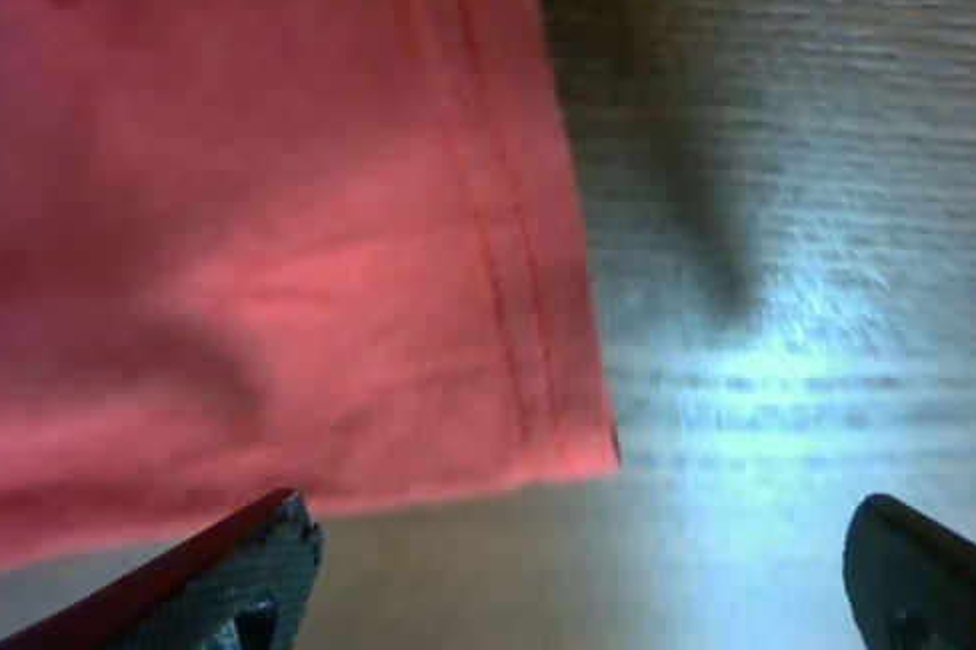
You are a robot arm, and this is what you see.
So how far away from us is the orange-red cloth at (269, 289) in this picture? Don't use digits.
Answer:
Ten centimetres.
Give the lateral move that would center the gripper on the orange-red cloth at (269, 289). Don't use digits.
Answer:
Five centimetres left.
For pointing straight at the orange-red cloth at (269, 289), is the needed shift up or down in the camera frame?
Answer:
Up.
